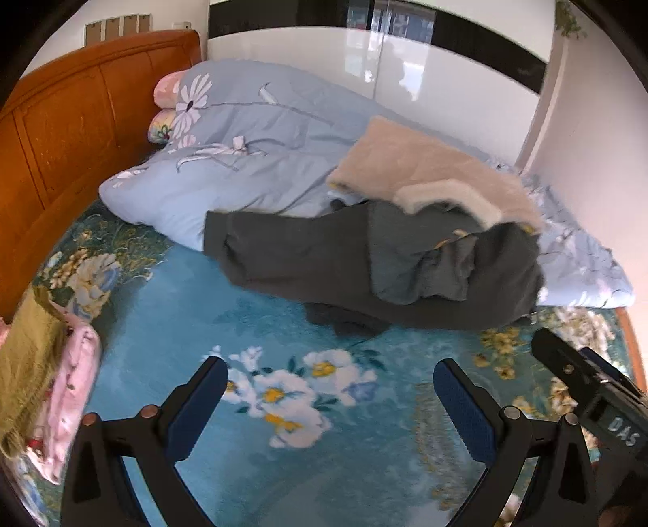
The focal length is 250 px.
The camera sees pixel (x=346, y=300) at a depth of 32 cm.
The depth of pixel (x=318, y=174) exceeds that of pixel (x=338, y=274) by 16 cm.
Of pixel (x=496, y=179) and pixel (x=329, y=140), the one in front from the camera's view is pixel (x=496, y=179).
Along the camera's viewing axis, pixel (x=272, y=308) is 36 cm out.
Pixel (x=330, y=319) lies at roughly 32 cm from the camera.
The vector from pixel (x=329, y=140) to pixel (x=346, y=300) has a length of 54 cm.
